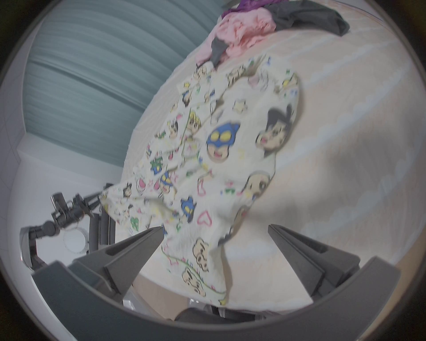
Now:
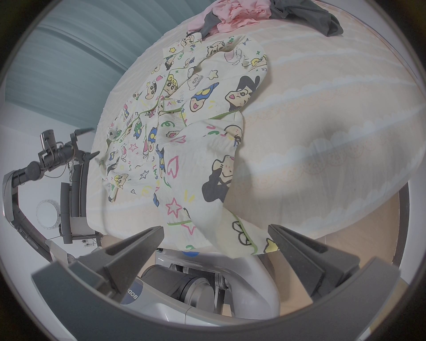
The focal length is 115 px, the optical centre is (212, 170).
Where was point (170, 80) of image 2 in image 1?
[192, 117]
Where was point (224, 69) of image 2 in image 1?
[253, 97]
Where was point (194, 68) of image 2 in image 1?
[216, 101]
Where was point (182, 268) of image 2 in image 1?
[217, 309]
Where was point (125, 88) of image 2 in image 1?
[146, 126]
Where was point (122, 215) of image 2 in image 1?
[153, 262]
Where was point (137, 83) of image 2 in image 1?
[157, 121]
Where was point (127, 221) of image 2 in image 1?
[159, 270]
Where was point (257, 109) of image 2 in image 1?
[308, 146]
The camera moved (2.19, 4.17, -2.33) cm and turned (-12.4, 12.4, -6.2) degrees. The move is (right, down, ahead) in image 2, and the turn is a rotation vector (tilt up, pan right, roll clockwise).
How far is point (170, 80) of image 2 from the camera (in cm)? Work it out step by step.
Same point in image 1: (192, 117)
Lens distortion: too large to triangulate
Depth by eye ≈ 21.3 cm
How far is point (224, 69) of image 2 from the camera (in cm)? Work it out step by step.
Same point in image 1: (253, 97)
Lens distortion: too large to triangulate
Depth by eye ≈ 16.6 cm
